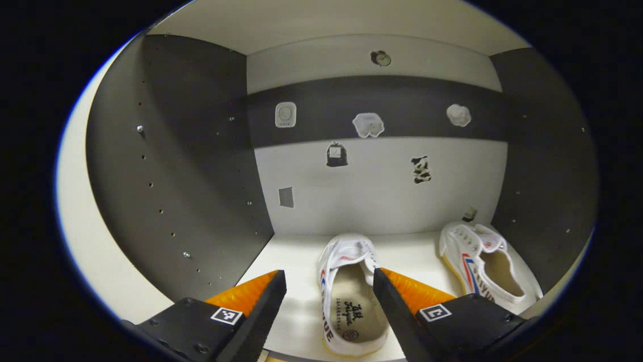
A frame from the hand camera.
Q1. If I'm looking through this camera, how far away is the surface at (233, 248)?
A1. 0.239 m

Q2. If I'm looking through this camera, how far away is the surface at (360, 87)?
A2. 0.236 m

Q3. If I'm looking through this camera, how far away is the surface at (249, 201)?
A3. 0.299 m

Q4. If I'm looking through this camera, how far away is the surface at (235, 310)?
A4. 0.070 m

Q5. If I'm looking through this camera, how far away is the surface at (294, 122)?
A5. 0.277 m

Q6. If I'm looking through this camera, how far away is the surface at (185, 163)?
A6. 0.166 m

